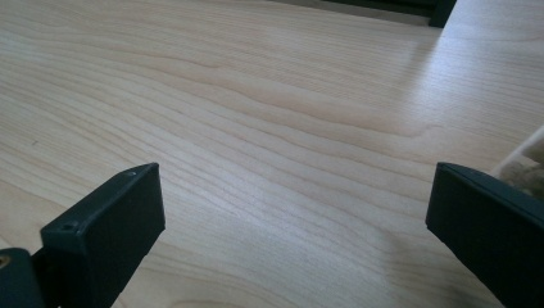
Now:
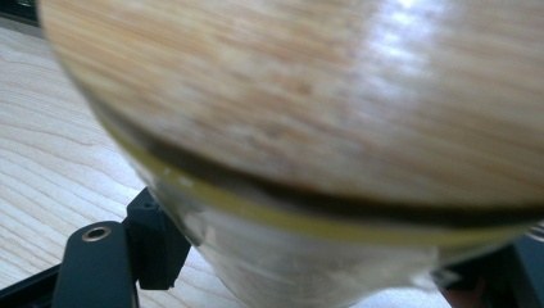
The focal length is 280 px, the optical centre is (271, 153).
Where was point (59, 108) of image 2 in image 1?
[176, 36]
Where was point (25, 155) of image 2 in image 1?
[149, 77]
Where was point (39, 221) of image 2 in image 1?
[177, 136]
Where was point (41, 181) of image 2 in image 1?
[171, 100]
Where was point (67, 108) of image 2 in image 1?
[184, 36]
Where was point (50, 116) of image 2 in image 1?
[168, 43]
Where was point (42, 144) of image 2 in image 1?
[165, 67]
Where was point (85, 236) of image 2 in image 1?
on the gripper
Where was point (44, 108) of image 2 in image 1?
[160, 37]
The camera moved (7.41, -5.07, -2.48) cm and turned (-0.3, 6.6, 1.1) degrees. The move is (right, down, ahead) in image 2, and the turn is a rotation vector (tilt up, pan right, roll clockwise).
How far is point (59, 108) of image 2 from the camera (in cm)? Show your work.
Match in image 1: (176, 36)
Lens distortion: small
Without the rotation = (176, 36) rotated by (0.3, -6.6, -1.1) degrees = (136, 31)
Disparity in x = 136 - 59 = 77 px
Pixels from centre = 136 - 271 = -135 px
Depth = (focal length * move right - pixels from centre * move ahead) / disparity = (280 * 7.41 - (-135) * (-2.48)) / 77 = (2074.8 - 334.8) / 77 = 1740 / 77 = 22.6 cm
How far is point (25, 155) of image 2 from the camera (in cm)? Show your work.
Match in image 1: (149, 77)
Lens distortion: small
Without the rotation = (149, 77) rotated by (0.3, -6.6, -1.1) degrees = (107, 74)
Disparity in x = 107 - 25 = 82 px
Pixels from centre = 107 - 271 = -164 px
Depth = (focal length * move right - pixels from centre * move ahead) / disparity = (280 * 7.41 - (-164) * (-2.48)) / 82 = (2074.8 - 406.72) / 82 = 1668.08 / 82 = 20.3 cm
